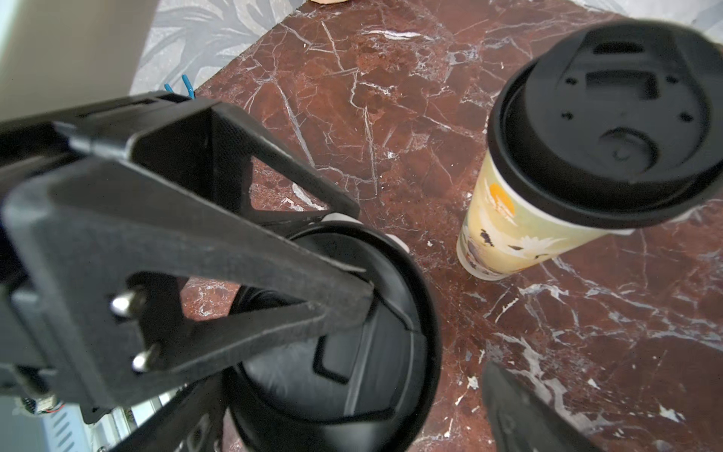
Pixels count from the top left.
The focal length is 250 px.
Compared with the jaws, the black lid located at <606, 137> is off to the right.
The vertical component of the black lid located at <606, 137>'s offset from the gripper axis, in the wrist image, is 7.3 cm up.
